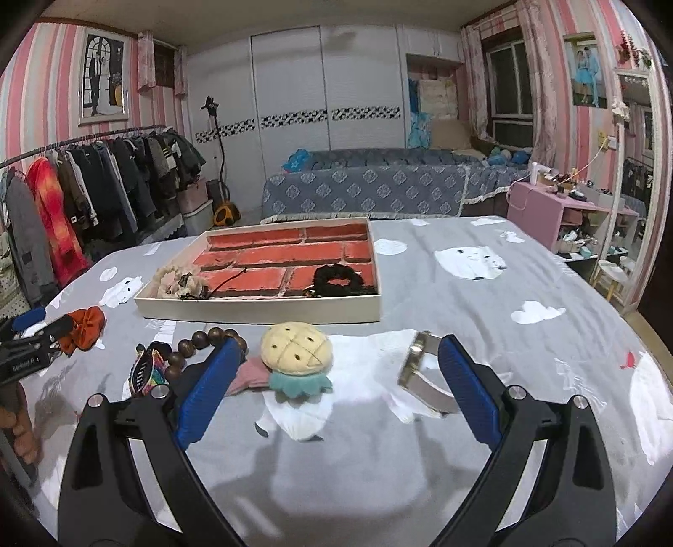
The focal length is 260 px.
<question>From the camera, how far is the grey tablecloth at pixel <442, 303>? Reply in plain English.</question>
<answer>Roughly 279 mm.</answer>
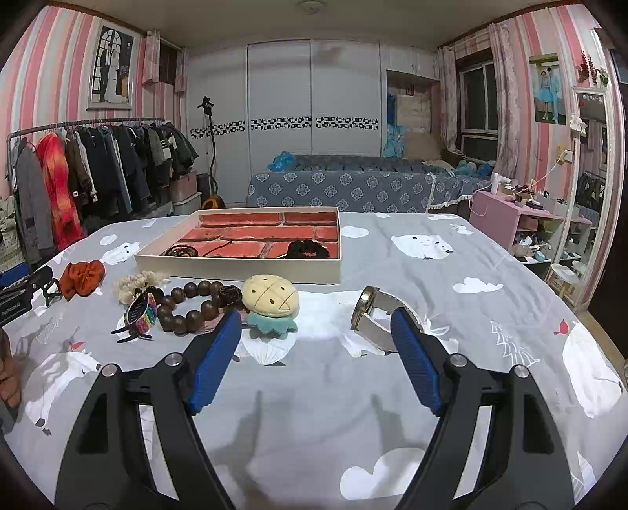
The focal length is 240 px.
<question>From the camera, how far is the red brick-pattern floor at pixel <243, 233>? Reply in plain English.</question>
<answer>Roughly 479 mm.</answer>
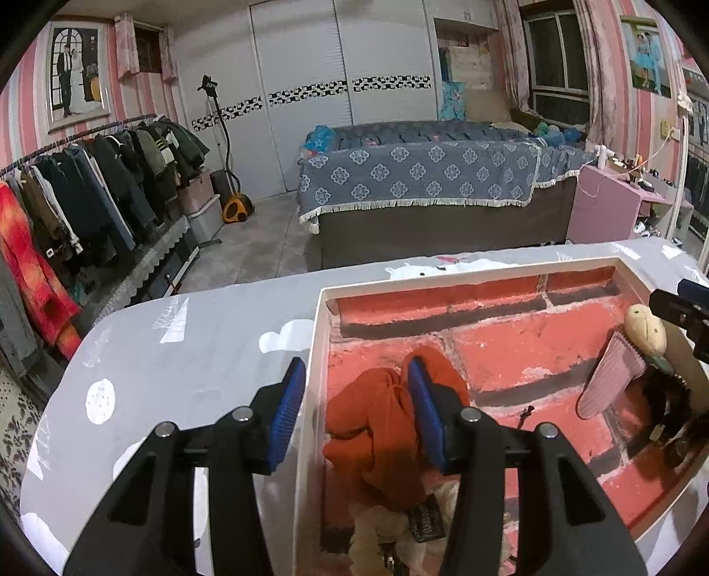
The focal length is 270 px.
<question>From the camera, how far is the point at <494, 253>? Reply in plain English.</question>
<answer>Roughly 291 mm.</answer>
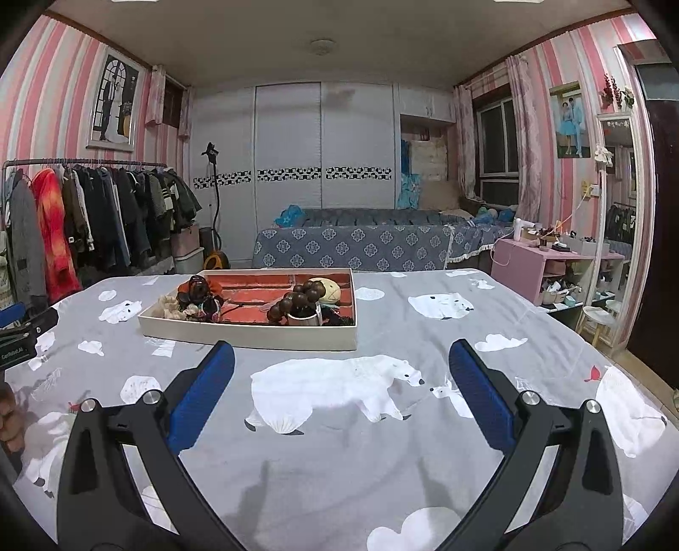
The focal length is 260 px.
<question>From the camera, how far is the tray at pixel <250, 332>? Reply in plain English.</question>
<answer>Roughly 309 mm.</answer>
